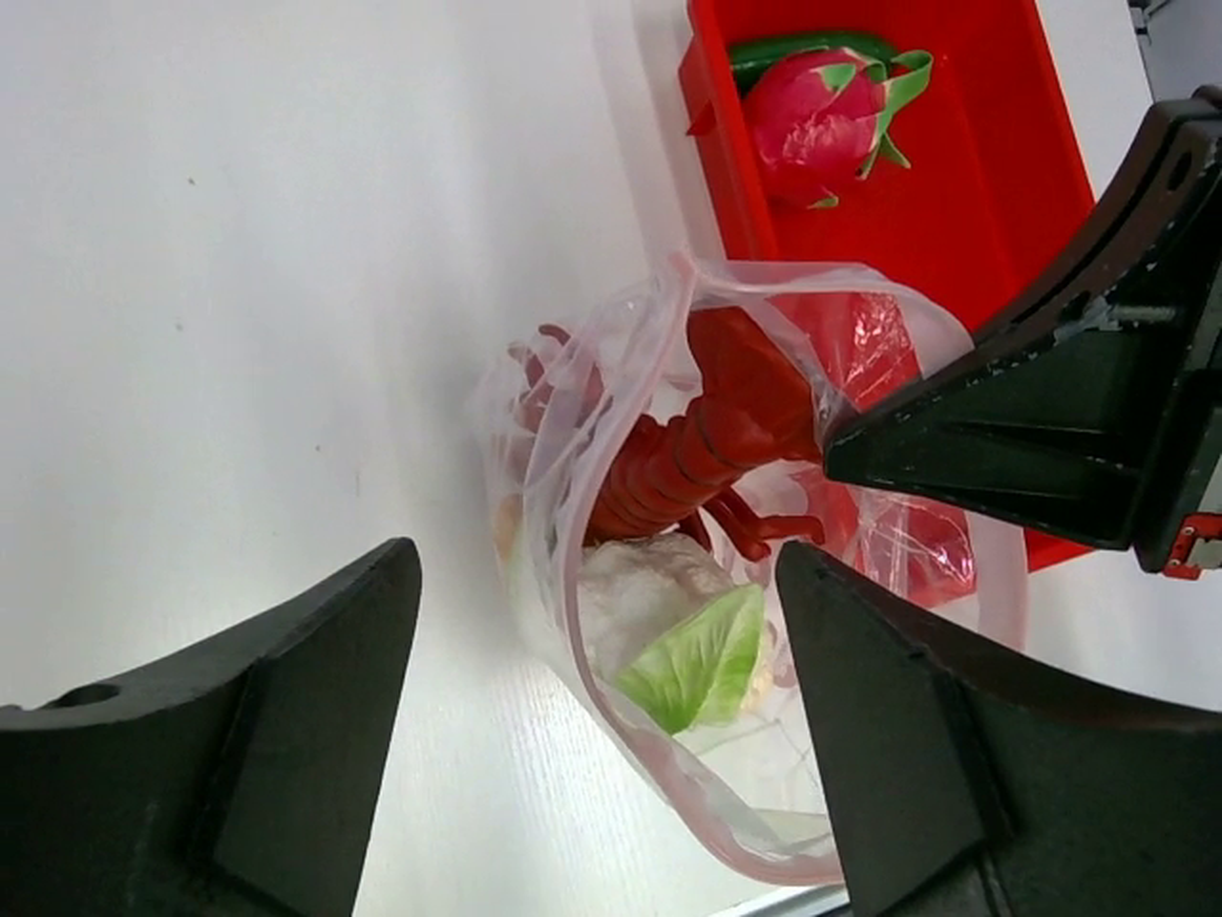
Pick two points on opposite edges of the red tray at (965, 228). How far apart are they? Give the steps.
Real size ≈ 29.1 cm
Edge pixels: (703, 165), (1081, 165)
Size in the image = 1081 - 703 = 378 px
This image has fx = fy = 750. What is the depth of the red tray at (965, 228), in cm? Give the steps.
Depth = focal length · real size / size in the image = 750 · 29.1 / 378 = 57.7 cm
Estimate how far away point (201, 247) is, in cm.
44.7
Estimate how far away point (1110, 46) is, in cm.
69.8
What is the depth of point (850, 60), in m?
0.485
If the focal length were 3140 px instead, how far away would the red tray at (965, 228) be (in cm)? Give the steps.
Depth = focal length · real size / size in the image = 3140 · 29.1 / 378 = 241.7 cm
